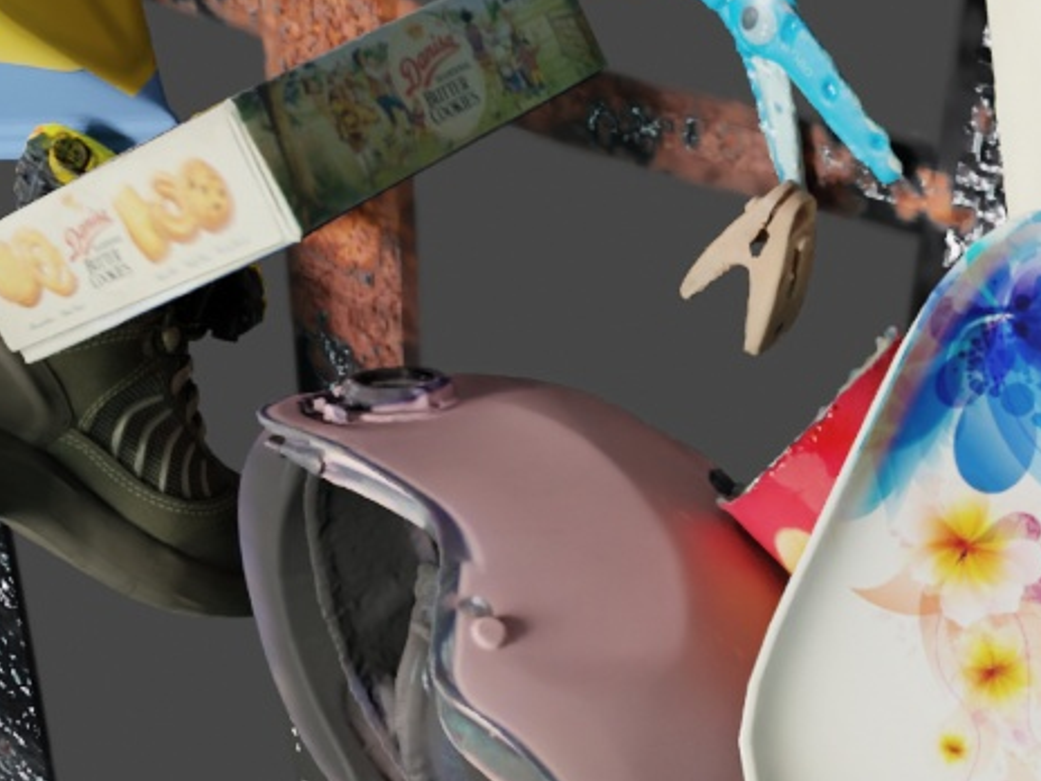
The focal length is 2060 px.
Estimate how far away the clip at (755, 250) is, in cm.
60.3
